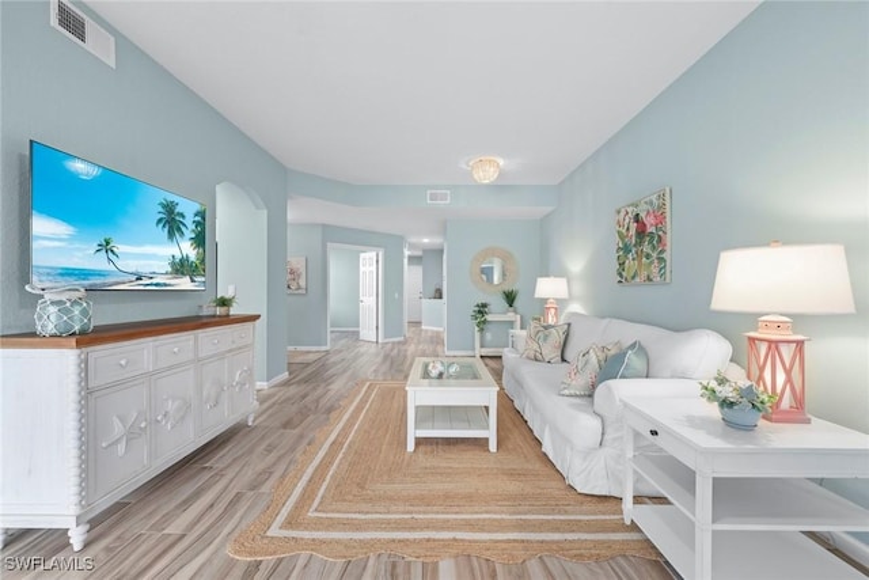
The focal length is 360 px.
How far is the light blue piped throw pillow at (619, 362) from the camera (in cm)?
214.8
